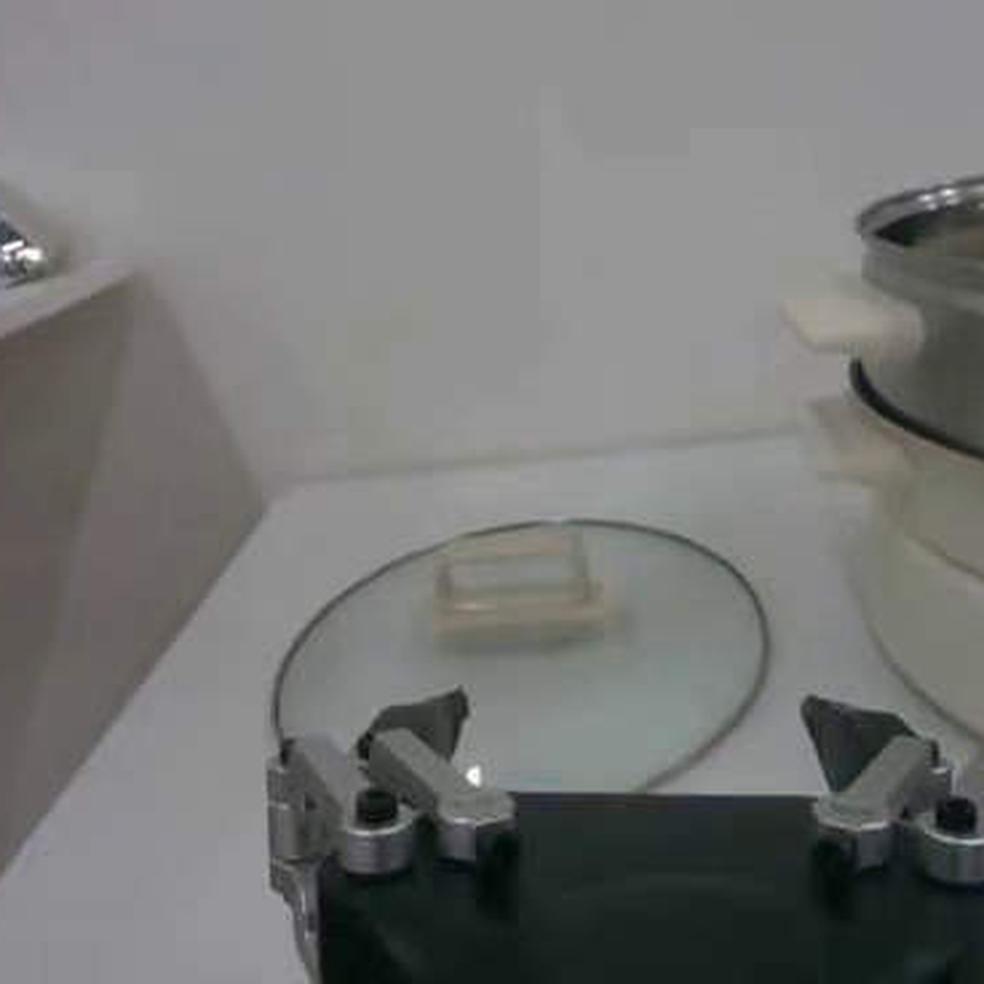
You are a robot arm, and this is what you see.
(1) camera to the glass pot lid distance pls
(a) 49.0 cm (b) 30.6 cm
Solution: a
